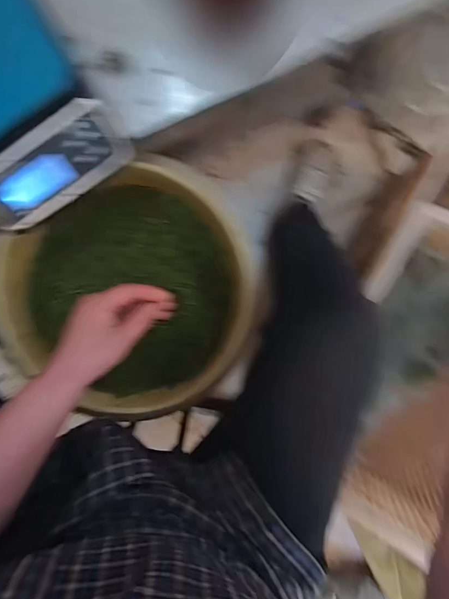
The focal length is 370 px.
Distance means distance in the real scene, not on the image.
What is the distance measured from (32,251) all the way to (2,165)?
204 mm

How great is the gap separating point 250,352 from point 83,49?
1.302ft

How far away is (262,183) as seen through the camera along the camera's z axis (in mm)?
816

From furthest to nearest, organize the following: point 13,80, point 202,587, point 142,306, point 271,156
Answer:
point 271,156, point 13,80, point 142,306, point 202,587

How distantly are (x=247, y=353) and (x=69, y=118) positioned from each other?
1.155 feet

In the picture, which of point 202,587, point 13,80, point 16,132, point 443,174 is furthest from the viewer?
point 443,174

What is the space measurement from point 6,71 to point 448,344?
707mm

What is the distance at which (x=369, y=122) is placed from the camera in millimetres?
769

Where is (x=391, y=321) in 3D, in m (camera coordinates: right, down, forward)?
(0.261, 0.033, 0.585)

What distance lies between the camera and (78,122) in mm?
338

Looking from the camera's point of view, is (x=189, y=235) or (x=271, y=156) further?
(x=271, y=156)

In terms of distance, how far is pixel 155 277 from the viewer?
21.16 inches

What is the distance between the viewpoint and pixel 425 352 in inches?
22.43

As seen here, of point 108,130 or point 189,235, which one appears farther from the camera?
point 189,235

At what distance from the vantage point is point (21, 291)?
0.519 m

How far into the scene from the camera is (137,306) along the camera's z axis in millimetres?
396

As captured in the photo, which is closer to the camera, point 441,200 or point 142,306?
point 142,306

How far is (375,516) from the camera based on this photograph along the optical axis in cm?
53.9

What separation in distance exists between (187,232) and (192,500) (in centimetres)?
35.4

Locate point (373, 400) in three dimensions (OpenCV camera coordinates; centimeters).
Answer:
(23.2, 15.7, 58.6)

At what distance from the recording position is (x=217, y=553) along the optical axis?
1.217ft

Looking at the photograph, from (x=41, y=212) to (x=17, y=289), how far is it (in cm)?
20.3

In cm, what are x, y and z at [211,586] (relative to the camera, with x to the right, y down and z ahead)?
(-0.9, 20.0, 26.1)
